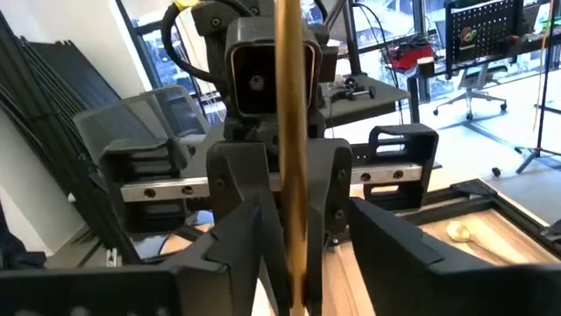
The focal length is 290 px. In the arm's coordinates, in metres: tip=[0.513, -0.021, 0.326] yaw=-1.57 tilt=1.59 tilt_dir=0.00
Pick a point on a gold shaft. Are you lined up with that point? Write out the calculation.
Gold shaft: at (291, 132)
Where the gripper would land if lowered straight down: (313, 206)
Error right in the image ≈ -0.001 m
Error up in the image ≈ -0.004 m
Image right, in the arm's axes = (cos(yaw), sin(yaw)) = (cos(-1.57), sin(-1.57)) = (0.001, -1.000)
Image up, in the arm's axes = (-sin(yaw), cos(yaw)) = (1.000, 0.001)
Move = error right × image right + error up × image up = -0.001 × (0.001, -1.000) + (-0.004) × (1.000, 0.001) = (-0.004, 0.001) m
New position = tip + move = (0.513, -0.021) + (-0.004, 0.001) = (0.509, -0.020) m
Distance to move = √((-0.004)² + 0.001²) = 0.004 m
Lined up (within 0.02 m)? 0.004 < 0.02, so yes
